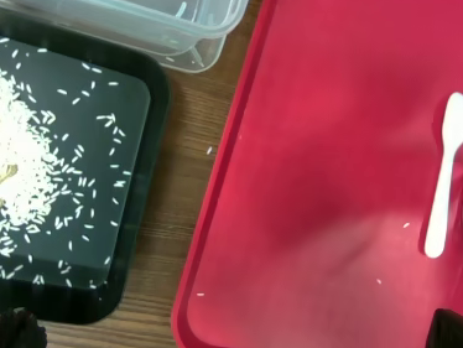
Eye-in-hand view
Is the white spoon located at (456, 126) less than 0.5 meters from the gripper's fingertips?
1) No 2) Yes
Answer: 2) Yes
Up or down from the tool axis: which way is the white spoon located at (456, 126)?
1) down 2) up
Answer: 1) down
